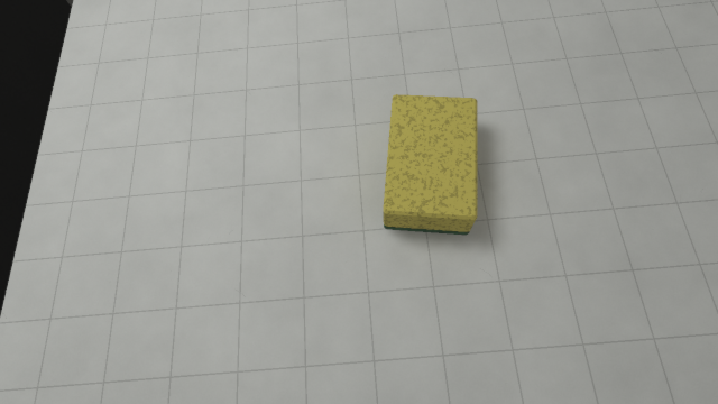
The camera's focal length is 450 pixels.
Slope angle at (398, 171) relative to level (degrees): 0 deg
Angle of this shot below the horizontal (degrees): 67 deg
